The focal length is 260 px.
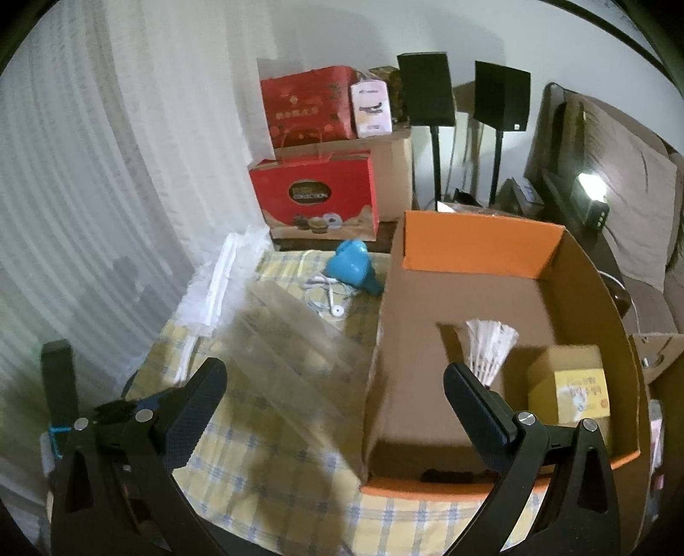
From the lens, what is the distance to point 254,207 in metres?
0.59

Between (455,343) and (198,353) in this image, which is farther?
(198,353)

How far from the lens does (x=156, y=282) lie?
0.49 metres

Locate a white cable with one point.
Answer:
(329, 295)

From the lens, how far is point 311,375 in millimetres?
277

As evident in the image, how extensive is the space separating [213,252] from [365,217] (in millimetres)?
420

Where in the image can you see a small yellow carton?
(572, 385)

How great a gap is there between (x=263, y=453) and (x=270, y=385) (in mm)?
80

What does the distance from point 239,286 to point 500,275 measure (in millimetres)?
368

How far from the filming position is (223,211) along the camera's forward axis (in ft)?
1.70

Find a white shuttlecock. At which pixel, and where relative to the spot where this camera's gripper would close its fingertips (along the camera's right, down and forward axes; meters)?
(489, 346), offset (0.143, 0.022, 0.083)

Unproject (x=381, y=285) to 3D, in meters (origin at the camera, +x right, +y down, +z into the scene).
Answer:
(0.061, 0.002, 0.339)

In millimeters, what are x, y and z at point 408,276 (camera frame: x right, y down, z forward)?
(101, -10, 354)

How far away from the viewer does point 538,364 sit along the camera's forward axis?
19.5cm

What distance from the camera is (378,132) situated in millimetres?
619

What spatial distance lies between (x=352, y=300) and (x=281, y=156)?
20.42 inches

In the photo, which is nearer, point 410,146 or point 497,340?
point 497,340

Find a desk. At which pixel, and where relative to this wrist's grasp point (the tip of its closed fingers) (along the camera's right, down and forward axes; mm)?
[265, 479], offset (-69, 152, 67)

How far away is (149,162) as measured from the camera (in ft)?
1.06

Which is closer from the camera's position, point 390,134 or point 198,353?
point 198,353

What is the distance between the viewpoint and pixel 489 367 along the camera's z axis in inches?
8.22
